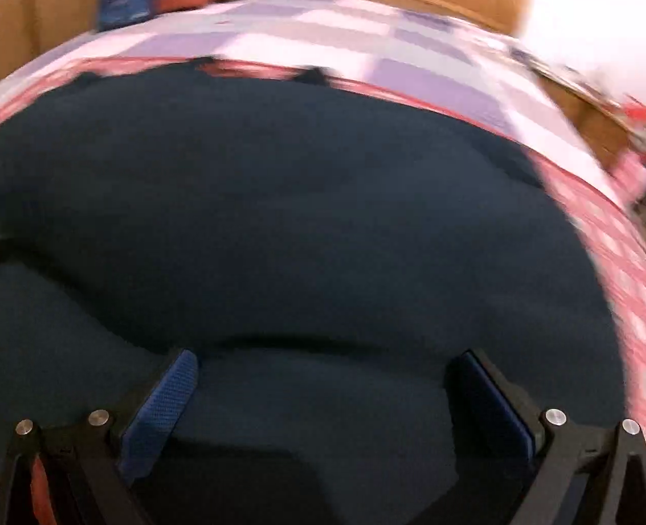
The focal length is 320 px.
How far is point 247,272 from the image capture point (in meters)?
0.13

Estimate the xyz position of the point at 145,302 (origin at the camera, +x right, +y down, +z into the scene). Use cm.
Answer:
(-7.5, 1.7, 11.8)

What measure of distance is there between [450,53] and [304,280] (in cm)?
100.6

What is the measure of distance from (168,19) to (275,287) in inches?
46.97

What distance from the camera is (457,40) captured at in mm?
998

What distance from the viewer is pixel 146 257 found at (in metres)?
0.12

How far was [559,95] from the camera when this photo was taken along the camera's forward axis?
110.8cm

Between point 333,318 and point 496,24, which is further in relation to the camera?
point 496,24

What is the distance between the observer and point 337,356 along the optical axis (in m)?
0.11

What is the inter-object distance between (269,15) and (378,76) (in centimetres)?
64.2

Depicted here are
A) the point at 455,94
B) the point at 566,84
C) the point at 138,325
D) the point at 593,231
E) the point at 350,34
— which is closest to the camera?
the point at 138,325

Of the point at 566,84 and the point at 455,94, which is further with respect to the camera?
the point at 566,84

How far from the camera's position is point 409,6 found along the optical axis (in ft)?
4.12

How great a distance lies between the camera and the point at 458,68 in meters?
0.65

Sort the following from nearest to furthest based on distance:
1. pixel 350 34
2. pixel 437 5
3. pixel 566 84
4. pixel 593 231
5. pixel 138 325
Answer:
1. pixel 138 325
2. pixel 593 231
3. pixel 350 34
4. pixel 566 84
5. pixel 437 5

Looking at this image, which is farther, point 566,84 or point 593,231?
point 566,84

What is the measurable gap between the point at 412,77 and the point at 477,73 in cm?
34.5

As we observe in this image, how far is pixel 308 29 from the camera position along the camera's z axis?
0.69m

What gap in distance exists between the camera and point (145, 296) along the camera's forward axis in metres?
0.12

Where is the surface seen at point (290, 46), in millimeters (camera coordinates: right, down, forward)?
(-72, -459, 554)

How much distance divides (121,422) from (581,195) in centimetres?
59.4

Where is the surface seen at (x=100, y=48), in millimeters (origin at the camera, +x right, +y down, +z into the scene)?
(-639, -604, 565)

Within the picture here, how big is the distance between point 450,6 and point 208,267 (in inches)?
75.01
